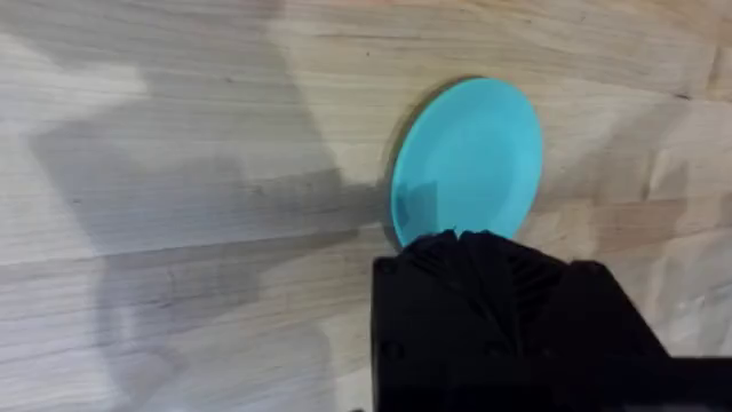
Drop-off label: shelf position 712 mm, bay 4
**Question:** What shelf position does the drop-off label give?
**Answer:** 712 mm

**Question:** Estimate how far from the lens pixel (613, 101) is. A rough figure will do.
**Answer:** 30 cm

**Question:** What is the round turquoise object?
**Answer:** A plate

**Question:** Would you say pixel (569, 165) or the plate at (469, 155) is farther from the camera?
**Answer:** pixel (569, 165)

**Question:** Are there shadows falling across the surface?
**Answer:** Yes, there are.

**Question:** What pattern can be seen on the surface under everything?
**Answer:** It has a streaky wood grain with visible lines between the boards.

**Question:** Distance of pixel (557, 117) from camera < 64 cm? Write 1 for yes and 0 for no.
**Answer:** 1

